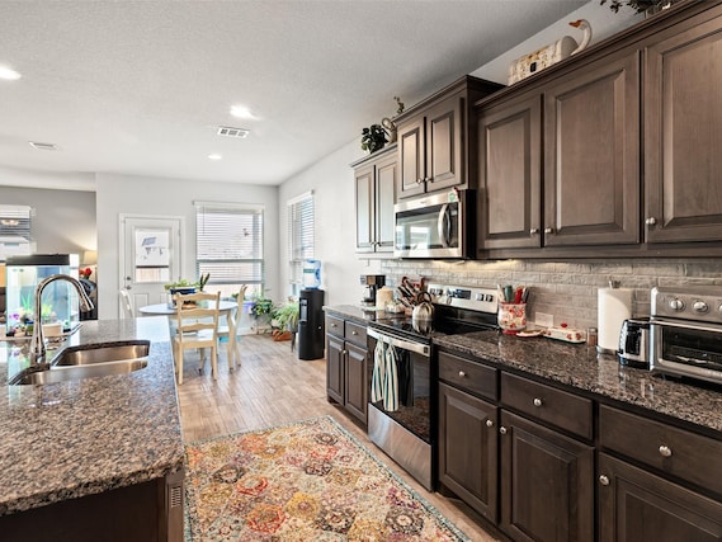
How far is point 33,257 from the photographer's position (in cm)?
235

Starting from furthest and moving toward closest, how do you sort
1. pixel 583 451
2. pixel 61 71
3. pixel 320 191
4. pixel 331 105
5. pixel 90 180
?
pixel 90 180, pixel 320 191, pixel 331 105, pixel 61 71, pixel 583 451

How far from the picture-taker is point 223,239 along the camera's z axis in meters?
7.16

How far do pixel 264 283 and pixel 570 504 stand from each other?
6486mm

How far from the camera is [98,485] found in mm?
829

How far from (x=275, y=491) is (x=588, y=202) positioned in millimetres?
2268

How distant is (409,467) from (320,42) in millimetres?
2702

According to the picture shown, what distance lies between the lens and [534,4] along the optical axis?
2175 millimetres

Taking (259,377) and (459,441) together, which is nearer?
(459,441)

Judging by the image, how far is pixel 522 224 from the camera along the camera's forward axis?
2.13 meters

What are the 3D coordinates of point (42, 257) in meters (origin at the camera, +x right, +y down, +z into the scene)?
(-1.86, -0.08, 2.37)

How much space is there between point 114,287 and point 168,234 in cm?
115

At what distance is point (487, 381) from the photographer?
188cm

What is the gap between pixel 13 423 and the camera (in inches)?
43.6

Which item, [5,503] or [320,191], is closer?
[5,503]

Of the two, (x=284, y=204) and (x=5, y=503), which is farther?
(x=284, y=204)

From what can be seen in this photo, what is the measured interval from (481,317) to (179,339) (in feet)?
10.8

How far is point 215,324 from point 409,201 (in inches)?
110

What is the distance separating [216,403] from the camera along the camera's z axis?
150 inches

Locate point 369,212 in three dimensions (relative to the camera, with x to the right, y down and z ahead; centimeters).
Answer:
(8, -52, 363)

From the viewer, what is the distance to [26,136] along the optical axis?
172 inches

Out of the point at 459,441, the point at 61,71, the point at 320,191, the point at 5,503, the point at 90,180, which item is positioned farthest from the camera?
the point at 90,180

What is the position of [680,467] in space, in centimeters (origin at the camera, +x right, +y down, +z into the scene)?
(95, 58, 119)
